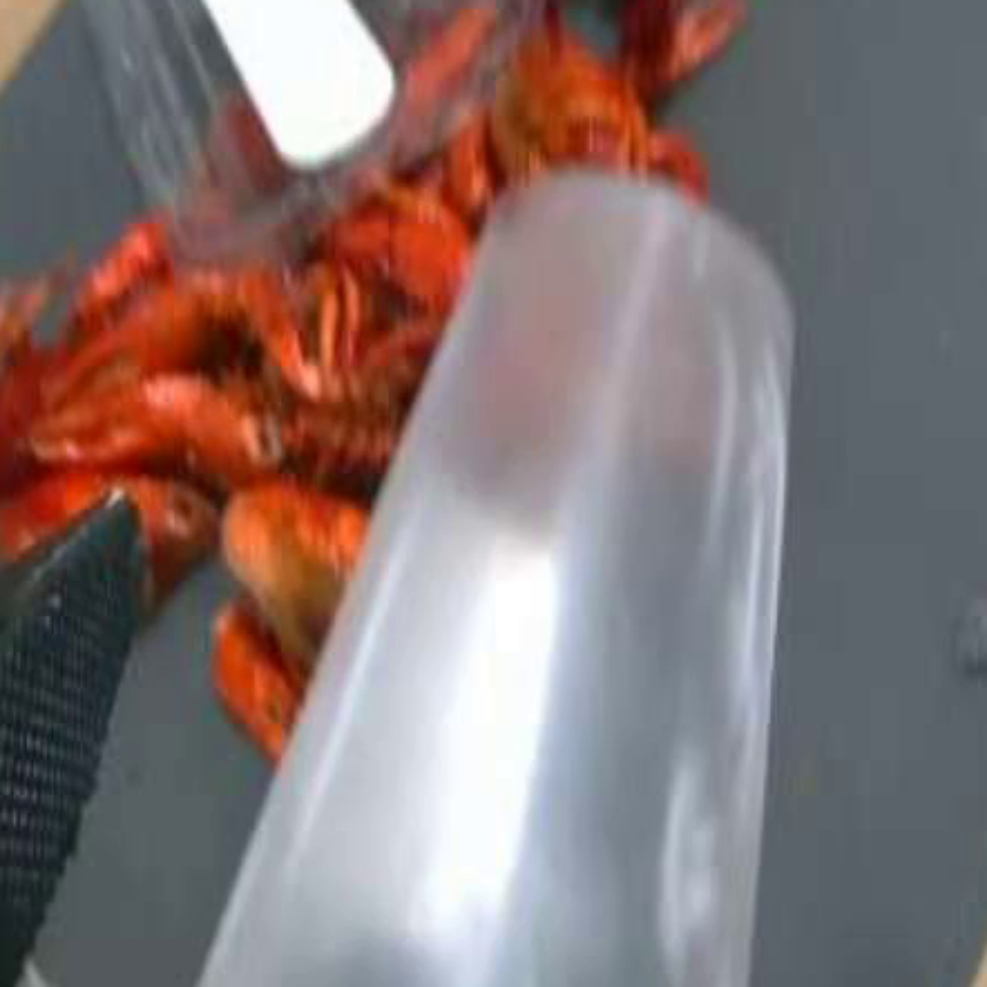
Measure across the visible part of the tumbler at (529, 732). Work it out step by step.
Actual size ≈ 6.4 cm
Endpoints: (323, 659), (763, 816)
Size in pixels = sqrt((763 - 323)^2 + (816 - 659)^2) = 467 px
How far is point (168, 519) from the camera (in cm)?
25.7
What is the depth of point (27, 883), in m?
0.087
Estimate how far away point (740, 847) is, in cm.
14.6
